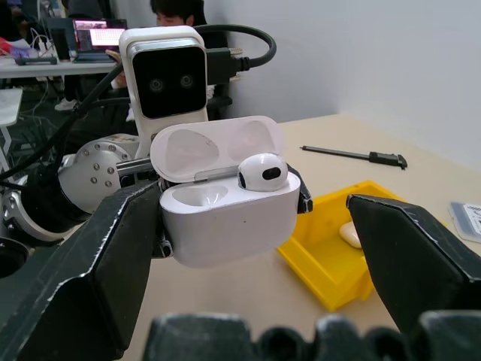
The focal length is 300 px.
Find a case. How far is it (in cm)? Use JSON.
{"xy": [218, 222], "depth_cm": 10.2}
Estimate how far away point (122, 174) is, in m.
0.147
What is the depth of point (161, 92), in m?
0.173
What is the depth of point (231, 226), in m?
0.105
